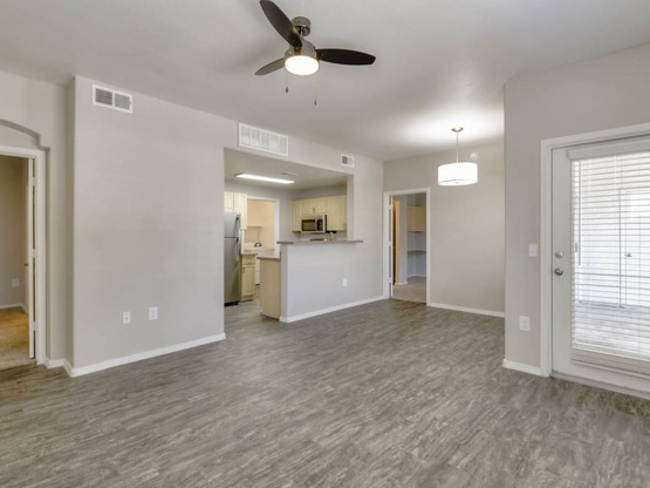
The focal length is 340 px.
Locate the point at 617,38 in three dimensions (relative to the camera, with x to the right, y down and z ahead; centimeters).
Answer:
(218, -153, 244)

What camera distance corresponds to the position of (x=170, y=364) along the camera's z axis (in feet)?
11.3

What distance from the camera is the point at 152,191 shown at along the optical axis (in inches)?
145

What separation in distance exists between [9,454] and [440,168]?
15.1ft

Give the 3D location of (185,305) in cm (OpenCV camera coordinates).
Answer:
(-157, 70, 394)

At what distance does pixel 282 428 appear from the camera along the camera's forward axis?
2.27m

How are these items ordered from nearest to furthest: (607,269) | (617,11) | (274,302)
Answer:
(617,11) < (607,269) < (274,302)

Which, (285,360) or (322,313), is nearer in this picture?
(285,360)

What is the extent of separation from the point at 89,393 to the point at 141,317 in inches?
35.0

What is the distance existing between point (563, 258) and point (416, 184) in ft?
11.5

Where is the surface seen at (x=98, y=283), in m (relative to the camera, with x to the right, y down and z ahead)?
(-2.14, 0.37, 3.35)

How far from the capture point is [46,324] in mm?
3492

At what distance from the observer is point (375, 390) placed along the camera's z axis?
9.17ft

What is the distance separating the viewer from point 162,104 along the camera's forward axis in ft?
12.2

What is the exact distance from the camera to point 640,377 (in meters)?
2.56

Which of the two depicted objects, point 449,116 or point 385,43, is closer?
point 385,43

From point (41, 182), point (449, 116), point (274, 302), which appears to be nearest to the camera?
point (41, 182)

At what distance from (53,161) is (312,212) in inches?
199

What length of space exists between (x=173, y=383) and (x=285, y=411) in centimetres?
113

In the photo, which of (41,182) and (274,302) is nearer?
(41,182)

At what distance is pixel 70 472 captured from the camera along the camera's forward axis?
1901 mm

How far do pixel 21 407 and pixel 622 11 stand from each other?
5028 mm

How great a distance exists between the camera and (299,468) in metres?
1.87
